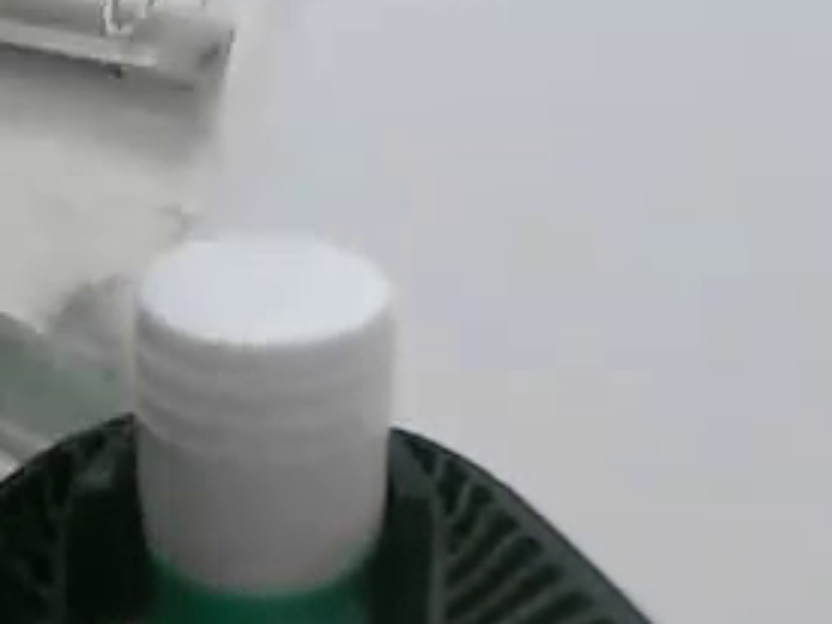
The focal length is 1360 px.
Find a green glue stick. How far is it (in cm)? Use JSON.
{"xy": [264, 334], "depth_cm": 10.8}
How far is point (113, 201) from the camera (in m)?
0.61
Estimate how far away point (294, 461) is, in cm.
11.0
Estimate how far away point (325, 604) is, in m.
0.12
